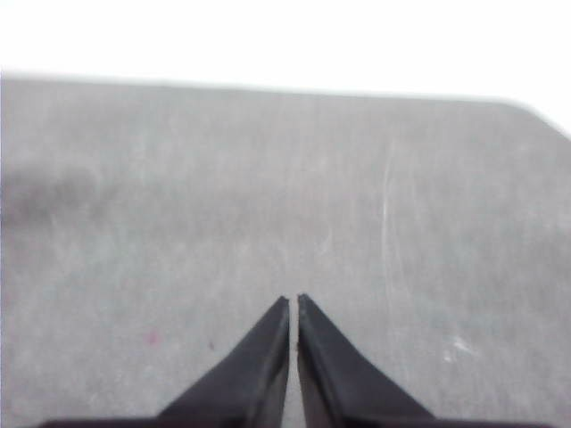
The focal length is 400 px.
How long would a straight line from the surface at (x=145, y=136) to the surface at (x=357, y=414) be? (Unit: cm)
Around 48.6 centimeters.
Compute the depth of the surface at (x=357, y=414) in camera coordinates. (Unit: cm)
About 6.7 centimeters.
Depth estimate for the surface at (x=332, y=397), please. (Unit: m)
It's about 0.072 meters away.
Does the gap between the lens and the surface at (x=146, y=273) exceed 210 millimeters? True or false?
true
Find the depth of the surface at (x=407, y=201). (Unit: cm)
It's 40.0 centimeters away.
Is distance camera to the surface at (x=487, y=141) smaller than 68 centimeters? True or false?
true
